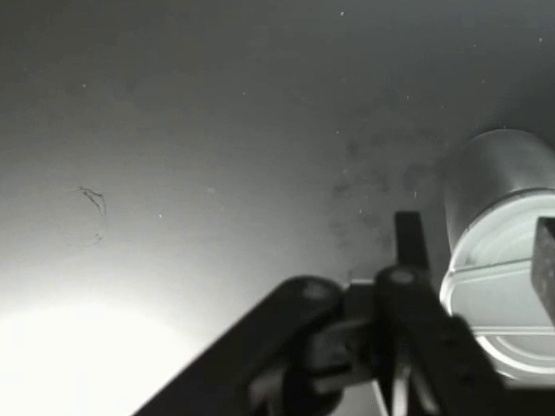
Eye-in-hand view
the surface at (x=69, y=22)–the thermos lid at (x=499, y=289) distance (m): 0.443
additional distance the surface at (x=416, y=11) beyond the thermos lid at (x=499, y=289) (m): 0.209
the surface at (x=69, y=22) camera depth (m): 0.535
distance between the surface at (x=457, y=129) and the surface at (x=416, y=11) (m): 0.100
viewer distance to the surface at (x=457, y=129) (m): 0.464
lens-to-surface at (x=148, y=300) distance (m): 0.590
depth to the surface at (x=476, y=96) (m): 0.453
